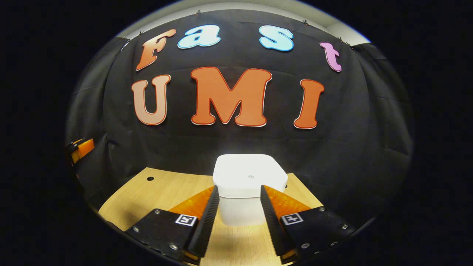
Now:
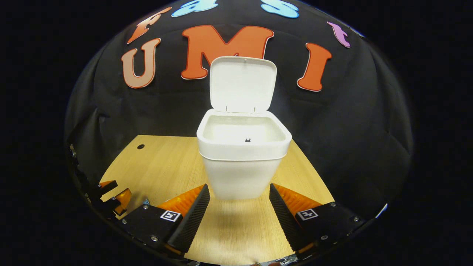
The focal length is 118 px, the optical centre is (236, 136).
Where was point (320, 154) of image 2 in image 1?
[320, 182]
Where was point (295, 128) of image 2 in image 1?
[295, 164]
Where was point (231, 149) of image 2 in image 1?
[241, 189]
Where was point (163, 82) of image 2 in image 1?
[174, 124]
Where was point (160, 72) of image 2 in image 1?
[171, 113]
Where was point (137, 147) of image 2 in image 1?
[147, 179]
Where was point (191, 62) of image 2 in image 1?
[200, 107]
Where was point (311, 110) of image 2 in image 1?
[308, 145]
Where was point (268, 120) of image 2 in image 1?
[269, 162]
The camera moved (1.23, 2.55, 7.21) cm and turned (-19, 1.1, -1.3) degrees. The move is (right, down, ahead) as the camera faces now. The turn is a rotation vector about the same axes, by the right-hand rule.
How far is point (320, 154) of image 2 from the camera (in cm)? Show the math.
Match in image 1: (320, 182)
Lens distortion: too large to triangulate
Depth ≈ 63.2 cm
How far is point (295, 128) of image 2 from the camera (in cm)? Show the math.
Match in image 1: (295, 164)
Lens distortion: too large to triangulate
Depth ≈ 62.6 cm
